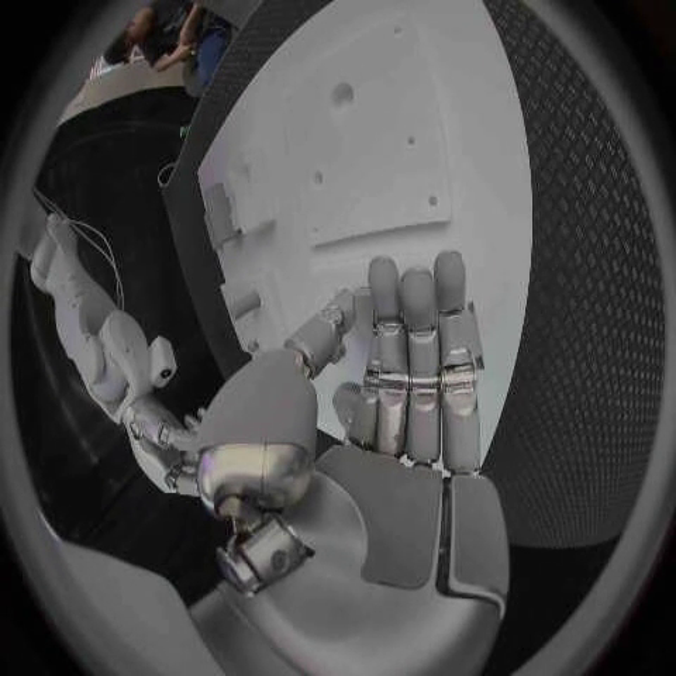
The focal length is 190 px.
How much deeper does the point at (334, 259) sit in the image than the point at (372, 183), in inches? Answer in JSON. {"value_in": 2}
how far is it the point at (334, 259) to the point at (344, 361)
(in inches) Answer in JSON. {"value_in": 3}
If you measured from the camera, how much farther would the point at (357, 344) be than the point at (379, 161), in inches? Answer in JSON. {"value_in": 3}
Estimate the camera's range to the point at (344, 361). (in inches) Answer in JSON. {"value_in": 8}
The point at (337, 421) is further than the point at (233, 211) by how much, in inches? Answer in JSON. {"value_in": 3}
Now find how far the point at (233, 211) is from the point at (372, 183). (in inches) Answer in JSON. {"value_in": 7}
